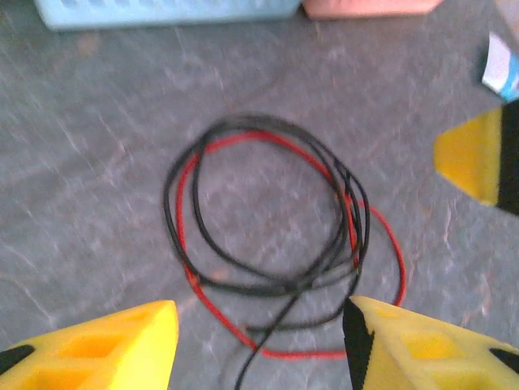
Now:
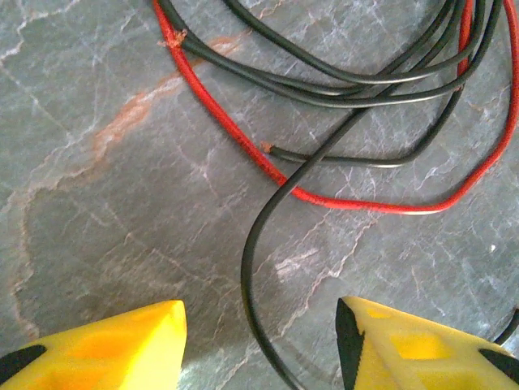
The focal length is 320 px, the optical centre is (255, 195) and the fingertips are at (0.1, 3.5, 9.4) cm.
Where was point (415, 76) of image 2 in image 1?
[331, 268]
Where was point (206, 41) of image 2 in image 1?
[209, 275]
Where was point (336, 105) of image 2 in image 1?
[283, 294]
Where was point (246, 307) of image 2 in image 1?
out of view
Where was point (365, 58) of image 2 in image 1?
[298, 264]
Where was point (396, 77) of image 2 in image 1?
[318, 271]
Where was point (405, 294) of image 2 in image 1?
out of view
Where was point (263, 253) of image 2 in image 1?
out of view
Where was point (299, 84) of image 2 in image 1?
[260, 288]
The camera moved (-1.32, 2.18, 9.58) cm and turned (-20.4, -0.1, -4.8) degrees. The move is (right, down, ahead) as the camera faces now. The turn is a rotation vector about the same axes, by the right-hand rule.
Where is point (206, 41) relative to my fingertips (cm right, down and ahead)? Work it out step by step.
Same point in image 1: (209, 275)
Lens distortion: small
Corrected for the turn = (209, 275) rotated by (20.4, 0.1, 4.8) degrees = (209, 155)
Shift in y = 155 - 41 = 114 px
Pixels from centre = 155 - 195 = -40 px
Depth = (focal length * move down - pixels from centre * move ahead) / shift = (320 * 2.18 - (-40) * 9.58) / 114 = (697.6 - (-383.2)) / 114 = 1080.8 / 114 = 9.5 cm
Right of the camera = (x - centre x) * depth / focal length = (206 - 255) * 9.5 / 320 = -1.5 cm
Down from the camera = (y - centre y) * depth / focal length = (41 - 195) * 9.5 / 320 = -4.6 cm
From the fingertips = (right, down, depth) - fingertips = (-1.5, -4.6, 9.5) - (0.1, 3.5, 9.4) = (-1.6, -8.1, 0.1) cm
Between the fingers? no
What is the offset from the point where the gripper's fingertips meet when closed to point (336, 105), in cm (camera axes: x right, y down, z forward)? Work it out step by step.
Same point in image 1: (283, 294)
Lens distortion: small
Corrected for the turn = (283, 294) rotated by (20.4, 0.1, 4.8) degrees = (279, 179)
Shift in y = 179 - 105 = 74 px
Pixels from centre = 179 - 195 = -16 px
Depth = (focal length * move down - pixels from centre * move ahead) / shift = (320 * 2.18 - (-16) * 9.58) / 74 = (697.6 - (-153.28)) / 74 = 850.88 / 74 = 11.5 cm
Right of the camera = (x - centre x) * depth / focal length = (336 - 255) * 11.5 / 320 = 2.9 cm
Down from the camera = (y - centre y) * depth / focal length = (105 - 195) * 11.5 / 320 = -3.2 cm
From the fingertips = (right, down, depth) - fingertips = (2.9, -3.2, 11.5) - (0.1, 3.5, 9.4) = (2.8, -6.7, 2.1) cm
Between the fingers? no
